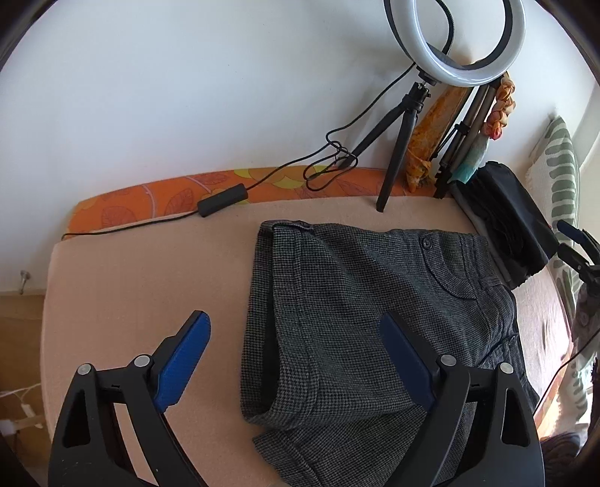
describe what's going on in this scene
a pair of dark grey, finely patterned pants lies folded on a pale pinkish surface, with black gripper fingers with blue pads reaching in from the bottom. behind the pants there's a ring light on a small black tripod, a dark cable and an orange patterned strip along a white wall. some black fabric and a green and white patterned cushion sit off to the right.
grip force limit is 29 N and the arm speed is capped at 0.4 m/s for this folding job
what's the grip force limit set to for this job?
the grip force limit is 29 N.
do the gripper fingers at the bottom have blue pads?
yes, they do
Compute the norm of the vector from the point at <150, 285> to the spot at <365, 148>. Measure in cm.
Between the point at <150, 285> and the spot at <365, 148>, the distance is 33.9 centimeters.
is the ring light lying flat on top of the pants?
no, it's up on a stand behind them
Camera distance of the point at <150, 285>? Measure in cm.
The estimated depth of the point at <150, 285> from the camera is 20.4 centimeters.
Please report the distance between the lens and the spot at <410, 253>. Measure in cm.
The scene depth at the spot at <410, 253> is 25.7 centimeters.
